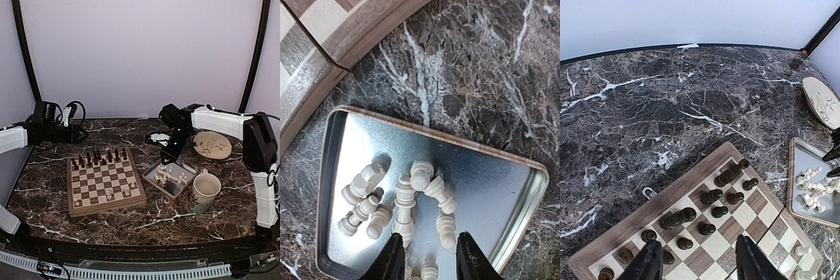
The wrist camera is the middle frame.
The Euclidean distance from the point at (439, 155) to the grey tray located at (493, 175) measures 4cm.
In this image, the depth of the grey tray located at (493, 175) is roughly 14cm.
Relative to the camera, the point at (489, 135) sits at a depth of 14cm.
The distance from the point at (489, 135) to the point at (549, 206) is 9cm.
From the viewpoint of this photo, the point at (439, 155) is 14cm away.
From the viewpoint, the point at (298, 244) is farther than the point at (546, 51) by approximately 5cm.
The estimated depth of the point at (477, 178) from the camera is 14cm.
The point at (417, 172) lies at roughly 13cm from the camera.
